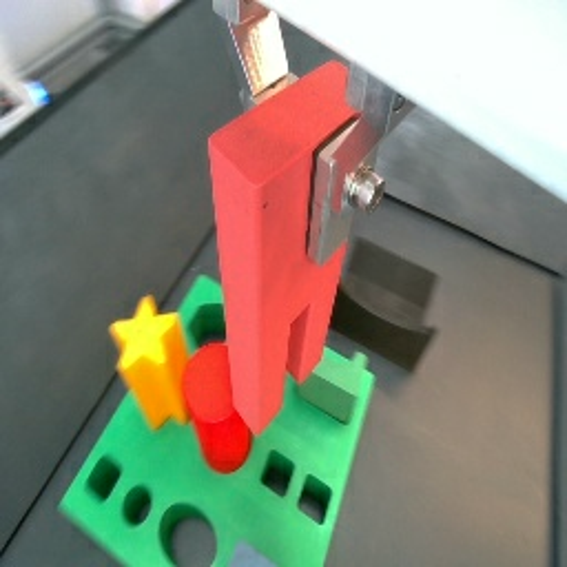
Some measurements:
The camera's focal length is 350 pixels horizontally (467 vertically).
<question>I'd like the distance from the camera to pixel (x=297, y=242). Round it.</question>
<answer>I'd say 15 centimetres.</answer>
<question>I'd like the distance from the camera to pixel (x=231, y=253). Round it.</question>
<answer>I'd say 14 centimetres.</answer>
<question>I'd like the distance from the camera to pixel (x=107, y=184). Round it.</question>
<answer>I'd say 43 centimetres.</answer>
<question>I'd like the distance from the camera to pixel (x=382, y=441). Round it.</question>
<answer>I'd say 40 centimetres.</answer>
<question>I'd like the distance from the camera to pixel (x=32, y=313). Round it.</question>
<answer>I'd say 36 centimetres.</answer>
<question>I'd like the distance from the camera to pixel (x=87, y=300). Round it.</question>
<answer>I'd say 40 centimetres.</answer>
